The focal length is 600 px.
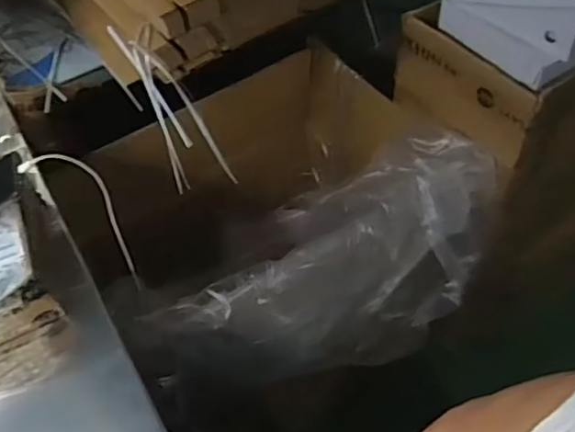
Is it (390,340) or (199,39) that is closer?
(199,39)

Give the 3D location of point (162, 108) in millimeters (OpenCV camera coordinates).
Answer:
(-206, -177, 968)

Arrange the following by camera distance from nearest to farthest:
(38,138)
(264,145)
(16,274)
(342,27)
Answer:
(16,274) < (38,138) < (264,145) < (342,27)

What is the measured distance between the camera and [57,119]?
118.6 centimetres

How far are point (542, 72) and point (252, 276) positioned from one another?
20.31 inches

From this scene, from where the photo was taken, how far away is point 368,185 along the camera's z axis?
1.052 meters

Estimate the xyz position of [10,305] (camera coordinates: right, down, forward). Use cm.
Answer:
(-31.1, 9.9, 68.0)

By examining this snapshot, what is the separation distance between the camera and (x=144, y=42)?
95.2cm

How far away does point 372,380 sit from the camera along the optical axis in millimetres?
1146

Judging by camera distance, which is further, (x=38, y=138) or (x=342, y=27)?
(x=342, y=27)

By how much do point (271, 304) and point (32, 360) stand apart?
36.6 centimetres

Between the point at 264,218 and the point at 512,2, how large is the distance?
0.821 meters

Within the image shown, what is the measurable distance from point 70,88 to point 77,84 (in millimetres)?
19

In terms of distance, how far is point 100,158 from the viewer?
3.996ft

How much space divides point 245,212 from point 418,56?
0.620 meters

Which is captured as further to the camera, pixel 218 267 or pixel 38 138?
pixel 218 267

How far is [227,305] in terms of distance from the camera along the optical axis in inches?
35.34

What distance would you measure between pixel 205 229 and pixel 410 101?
0.595 m

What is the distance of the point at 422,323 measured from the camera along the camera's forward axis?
1.105m

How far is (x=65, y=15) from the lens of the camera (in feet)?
3.671

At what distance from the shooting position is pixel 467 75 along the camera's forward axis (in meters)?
0.930

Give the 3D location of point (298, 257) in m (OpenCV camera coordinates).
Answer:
(0.018, 0.066, 0.970)

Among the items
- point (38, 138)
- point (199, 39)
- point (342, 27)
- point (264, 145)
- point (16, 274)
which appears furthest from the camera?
point (342, 27)
